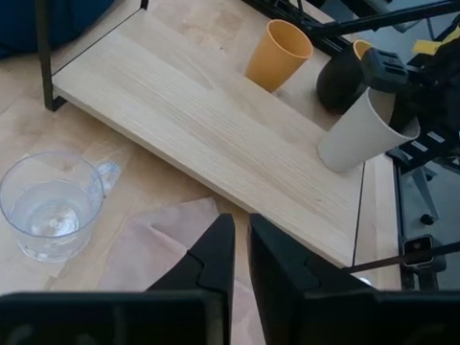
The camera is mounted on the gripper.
If we only count the gripper's forward direction, how far is the cup near 364,129 from the fingertips?
Answer: 25.9 cm
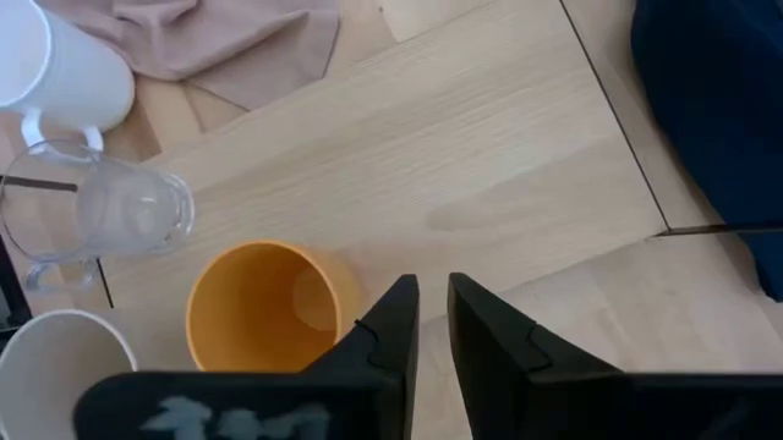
If we only count the gripper's forward direction, how far is the orange cup near 264,304 from the fingertips?
Answer: 12.5 cm
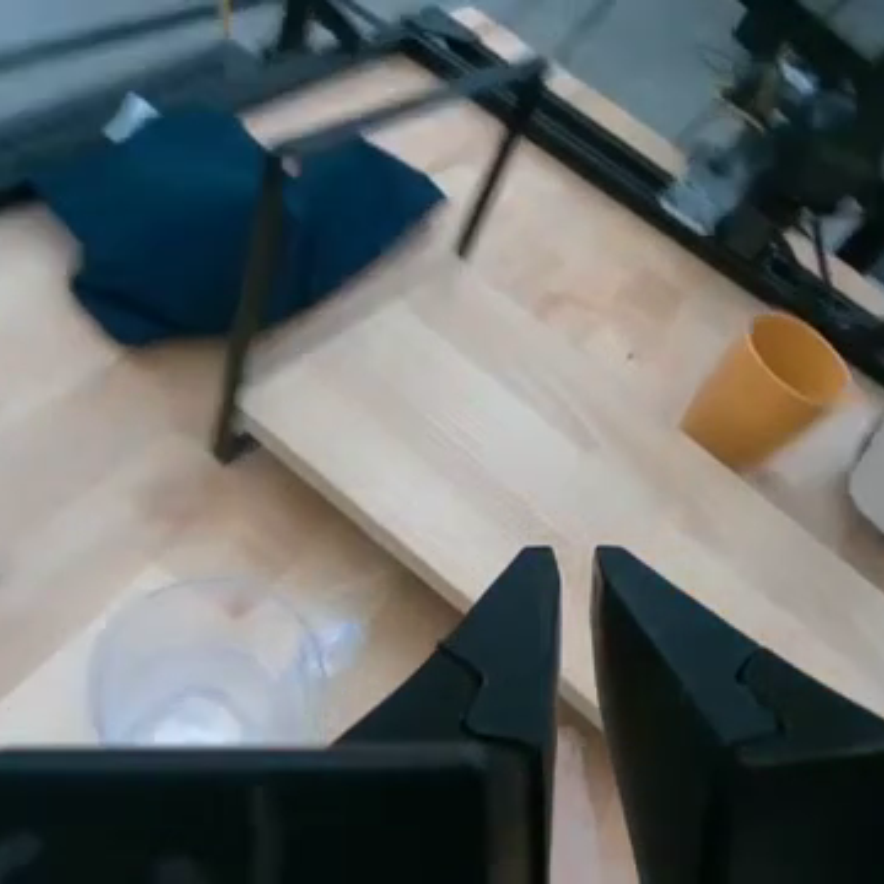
If we only count the gripper's forward direction, how far is the small orange cup near 769,389 from the fingertips?
Answer: 35.7 cm
